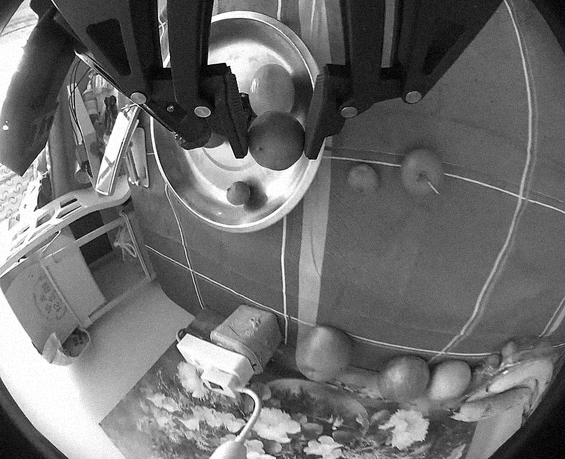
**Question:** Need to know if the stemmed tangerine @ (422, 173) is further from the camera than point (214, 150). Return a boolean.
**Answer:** false

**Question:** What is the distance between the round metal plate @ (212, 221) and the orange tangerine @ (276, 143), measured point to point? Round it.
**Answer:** 6 inches

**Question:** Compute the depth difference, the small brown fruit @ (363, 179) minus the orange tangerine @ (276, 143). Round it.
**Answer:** 2 inches

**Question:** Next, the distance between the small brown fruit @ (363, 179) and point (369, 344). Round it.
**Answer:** 9 inches

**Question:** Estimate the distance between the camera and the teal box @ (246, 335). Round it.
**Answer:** 10 inches

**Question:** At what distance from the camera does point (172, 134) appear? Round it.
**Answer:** 10 inches

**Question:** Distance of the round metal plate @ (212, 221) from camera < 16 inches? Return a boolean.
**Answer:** true

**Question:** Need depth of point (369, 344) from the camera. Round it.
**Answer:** 9 inches

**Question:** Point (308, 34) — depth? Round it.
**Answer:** 6 inches

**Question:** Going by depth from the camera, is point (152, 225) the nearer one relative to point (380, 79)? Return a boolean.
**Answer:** false

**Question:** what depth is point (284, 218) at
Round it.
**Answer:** 9 inches

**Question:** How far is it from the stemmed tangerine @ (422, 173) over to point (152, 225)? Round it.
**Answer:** 18 inches

